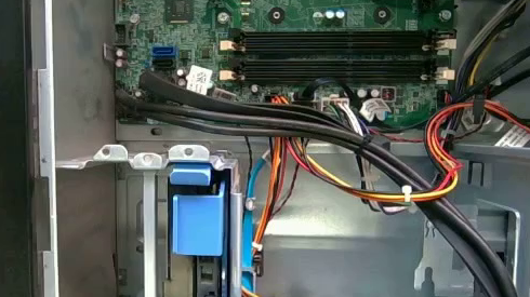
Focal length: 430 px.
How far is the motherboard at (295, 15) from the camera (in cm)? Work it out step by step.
Real size: about 24.4 cm
Endpoints: (116, 15), (454, 15)
Apparent size = 454 - 116 = 338 px
Depth = focal length * real size / apparent size = 430 * 24.4 / 338 = 31.0 cm
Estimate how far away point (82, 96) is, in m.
0.270
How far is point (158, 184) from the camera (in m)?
0.194
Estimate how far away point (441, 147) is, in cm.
28.5
